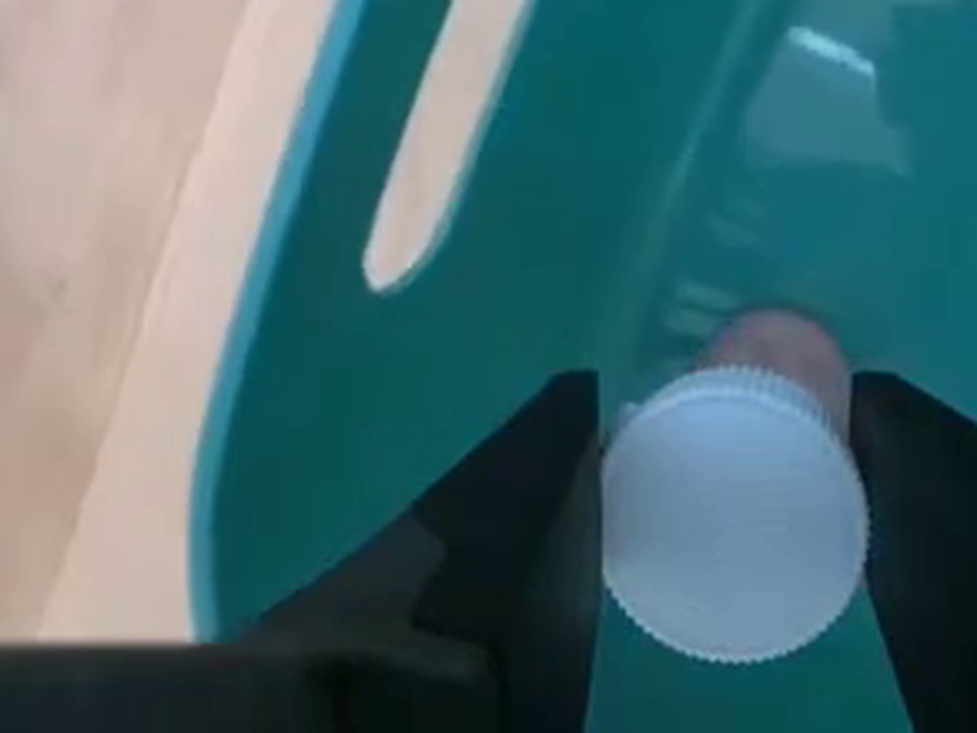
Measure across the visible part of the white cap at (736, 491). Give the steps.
Actual size ≈ 2.7 cm
Endpoints: (736, 369), (736, 661)
Size in the image = 661 − 369 = 292 px
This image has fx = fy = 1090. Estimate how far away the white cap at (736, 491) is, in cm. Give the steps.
Distance = focal length × actual size / size in the image = 1090 × 2.7 / 292 = 10.1 cm
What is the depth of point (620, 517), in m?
0.100
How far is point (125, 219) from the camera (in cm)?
19.0
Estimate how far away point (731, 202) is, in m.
0.158
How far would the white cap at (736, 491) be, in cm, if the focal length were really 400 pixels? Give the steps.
Distance = focal length × actual size / size in the image = 400 × 2.7 / 292 = 3.7 cm
